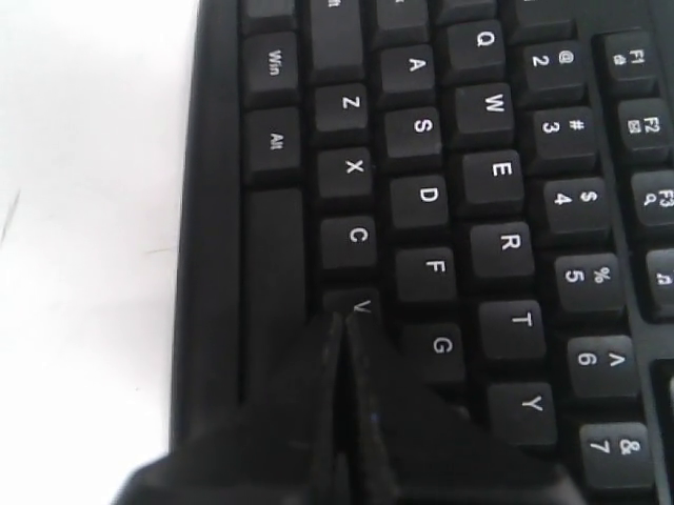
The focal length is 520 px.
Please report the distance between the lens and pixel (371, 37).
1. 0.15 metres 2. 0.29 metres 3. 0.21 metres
1
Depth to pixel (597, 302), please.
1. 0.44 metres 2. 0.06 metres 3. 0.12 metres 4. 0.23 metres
3
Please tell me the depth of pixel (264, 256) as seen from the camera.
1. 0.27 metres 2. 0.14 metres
2
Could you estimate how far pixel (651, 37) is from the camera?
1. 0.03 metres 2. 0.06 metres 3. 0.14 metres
3
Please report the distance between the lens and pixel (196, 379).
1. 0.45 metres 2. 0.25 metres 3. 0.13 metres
3
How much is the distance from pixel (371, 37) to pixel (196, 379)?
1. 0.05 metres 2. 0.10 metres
2
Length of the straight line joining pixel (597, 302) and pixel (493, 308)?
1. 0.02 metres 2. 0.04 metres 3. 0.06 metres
1
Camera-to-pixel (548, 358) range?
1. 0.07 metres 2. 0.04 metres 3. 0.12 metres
3
